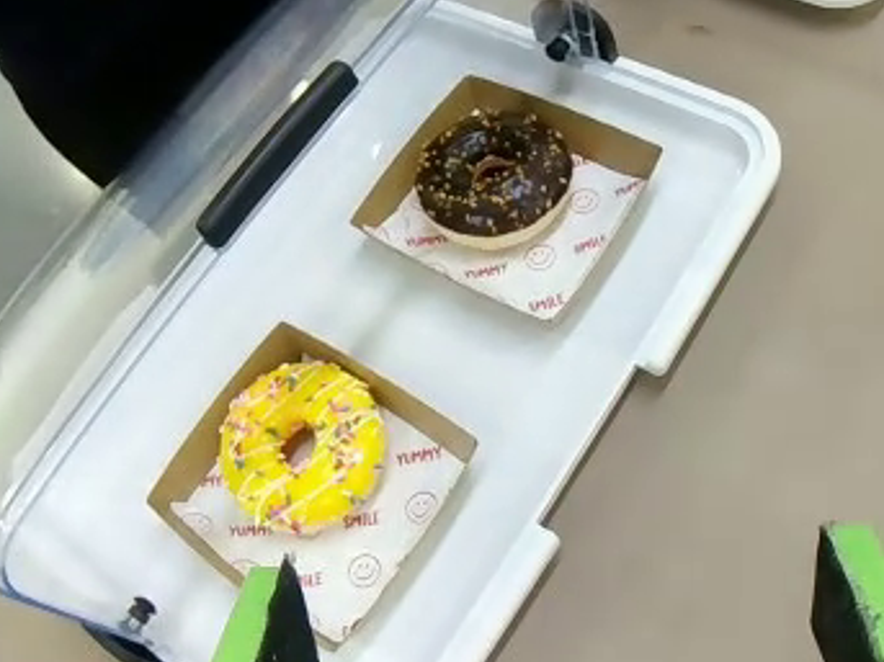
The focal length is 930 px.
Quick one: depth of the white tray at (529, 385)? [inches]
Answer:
19.9 inches
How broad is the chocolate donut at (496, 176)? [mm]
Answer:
90 millimetres
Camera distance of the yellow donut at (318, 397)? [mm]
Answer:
485 millimetres
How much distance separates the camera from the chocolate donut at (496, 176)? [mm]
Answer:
543 millimetres
